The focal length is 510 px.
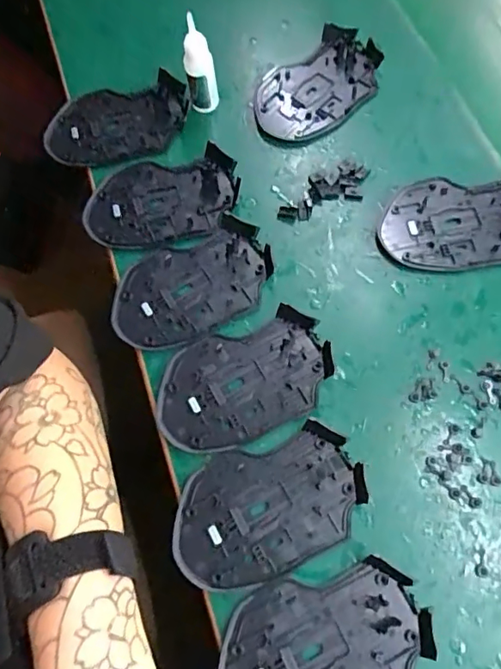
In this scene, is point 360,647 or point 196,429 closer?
point 360,647

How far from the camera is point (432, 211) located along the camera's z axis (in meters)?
0.371

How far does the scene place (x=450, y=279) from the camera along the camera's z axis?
14.03 inches

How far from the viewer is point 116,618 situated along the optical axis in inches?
10.07

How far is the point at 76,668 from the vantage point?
237mm

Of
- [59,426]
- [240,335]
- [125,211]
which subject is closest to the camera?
[59,426]

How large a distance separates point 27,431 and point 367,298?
0.233 metres

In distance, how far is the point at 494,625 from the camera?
28.0 centimetres

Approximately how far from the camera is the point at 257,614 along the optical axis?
284mm

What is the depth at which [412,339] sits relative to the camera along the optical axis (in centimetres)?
34.1

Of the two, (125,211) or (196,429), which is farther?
(125,211)

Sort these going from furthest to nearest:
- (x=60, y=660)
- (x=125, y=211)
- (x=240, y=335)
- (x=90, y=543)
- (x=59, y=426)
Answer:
(x=125, y=211)
(x=240, y=335)
(x=59, y=426)
(x=90, y=543)
(x=60, y=660)

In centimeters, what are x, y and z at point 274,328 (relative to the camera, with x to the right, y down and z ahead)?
(1.6, -0.4, 34.5)

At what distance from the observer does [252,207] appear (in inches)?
15.22

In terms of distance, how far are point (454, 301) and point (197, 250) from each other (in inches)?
7.24

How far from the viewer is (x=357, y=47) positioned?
1.393ft

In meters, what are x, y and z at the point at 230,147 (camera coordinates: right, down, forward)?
(-0.016, -0.149, 0.409)

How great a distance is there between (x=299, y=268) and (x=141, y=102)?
0.195 meters

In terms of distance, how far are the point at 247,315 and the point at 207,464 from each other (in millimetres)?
103

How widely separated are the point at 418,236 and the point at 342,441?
160mm

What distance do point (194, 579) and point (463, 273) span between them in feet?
0.867

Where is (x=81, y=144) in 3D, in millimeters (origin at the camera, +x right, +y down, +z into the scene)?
(-137, -154, 414)

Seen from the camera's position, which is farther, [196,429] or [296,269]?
[296,269]
